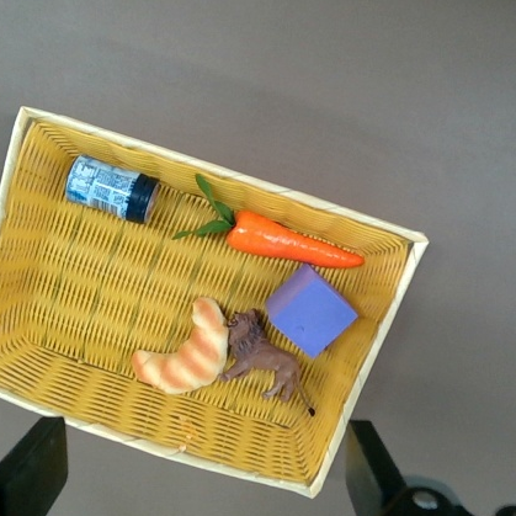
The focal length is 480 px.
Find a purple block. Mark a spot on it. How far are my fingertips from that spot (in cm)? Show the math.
Where the fingertips would meet: pixel (211, 430), depth ≈ 16.4 cm
Purple block: pixel (307, 309), depth ≈ 45.0 cm
Ahead = object depth − fingertip depth = 45.0 − 16.4 = 28.6 cm
Right of the fingertips ≈ 7.1 cm
Down from the fingertips ≈ -1.0 cm
Straight-line distance = √(ahead² + right² + down²) = √(28.6² + 7.1² + (-1.0)²) = 29.5 cm
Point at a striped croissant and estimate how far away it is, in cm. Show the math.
Pixel: (189, 368)
Edges: (151, 385), (224, 324)
Apparent size = √((224 − 151)² + (385 − 324)²) = 95 px
Real size ≈ 10.2 cm
Distance = focal length × real size ÷ apparent size = 480 × 10.2 ÷ 95 = 51.5 cm
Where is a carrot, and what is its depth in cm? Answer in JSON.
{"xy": [255, 235], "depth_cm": 46.6}
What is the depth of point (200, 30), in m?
0.47
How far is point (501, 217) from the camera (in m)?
0.50
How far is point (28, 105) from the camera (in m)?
0.48
